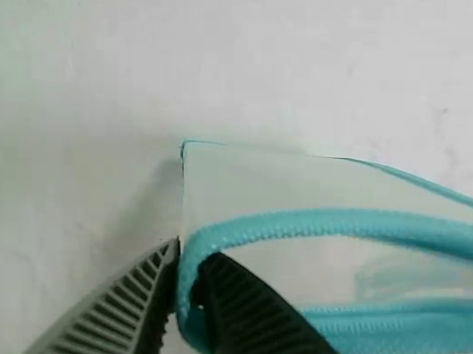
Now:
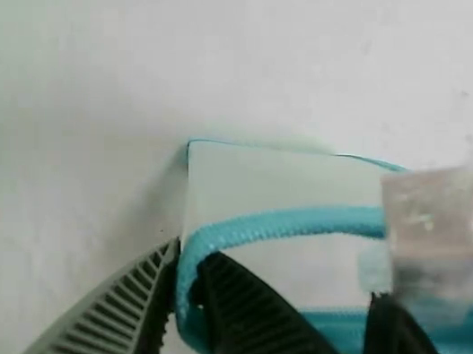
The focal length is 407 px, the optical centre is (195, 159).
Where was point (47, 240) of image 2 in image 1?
[43, 242]
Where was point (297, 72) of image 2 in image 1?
[285, 81]
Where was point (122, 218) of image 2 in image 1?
[118, 220]
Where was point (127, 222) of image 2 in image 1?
[122, 224]
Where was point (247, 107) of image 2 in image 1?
[238, 114]
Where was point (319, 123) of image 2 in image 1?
[306, 129]
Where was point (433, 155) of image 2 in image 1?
[416, 160]
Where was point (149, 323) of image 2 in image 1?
on the gripper
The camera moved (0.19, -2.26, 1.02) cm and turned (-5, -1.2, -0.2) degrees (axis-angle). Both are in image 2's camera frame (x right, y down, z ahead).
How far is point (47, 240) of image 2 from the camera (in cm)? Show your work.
Same point in image 1: (43, 242)
Lens distortion: small
With the camera's turn undone = (43, 242) rotated by (5, 1.2, 0.2) degrees = (54, 205)
Disparity in y = 205 − 240 = -35 px
Pixels from centre = 205 − 159 = 46 px
Depth = (focal length × move down − pixels from centre × move ahead) ÷ disparity = (407 × (-2.26) − 46 × 1.02) ÷ (-35) = (-919.82 − 46.92) ÷ (-35) = -966.74 ÷ (-35) = 27.6 cm
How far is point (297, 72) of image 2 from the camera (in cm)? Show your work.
Same point in image 1: (285, 81)
Lens distortion: small
With the camera's turn undone = (285, 81) rotated by (5, 1.2, 0.2) degrees = (296, 43)
Disparity in y = 43 − 72 = -29 px
Pixels from centre = 43 − 159 = -116 px
Depth = (focal length × move down − pixels from centre × move ahead) ÷ disparity = (407 × (-2.26) − (-116) × 1.02) ÷ (-29) = (-919.82 − (-118.32)) ÷ (-29) = -801.5 ÷ (-29) = 27.6 cm
